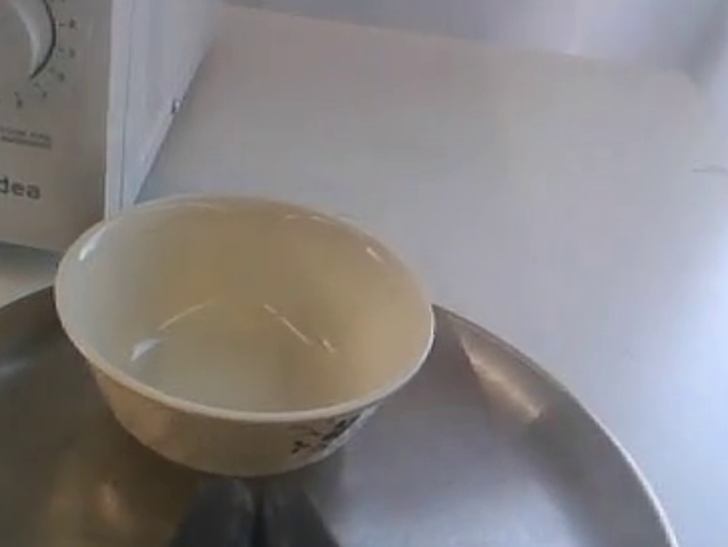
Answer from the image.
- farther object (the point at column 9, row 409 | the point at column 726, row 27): point at column 726, row 27
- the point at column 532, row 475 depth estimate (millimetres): 367
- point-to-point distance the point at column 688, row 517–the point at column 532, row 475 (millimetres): 59
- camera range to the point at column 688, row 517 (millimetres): 375
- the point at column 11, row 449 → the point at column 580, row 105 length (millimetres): 474
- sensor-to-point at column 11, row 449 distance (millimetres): 328
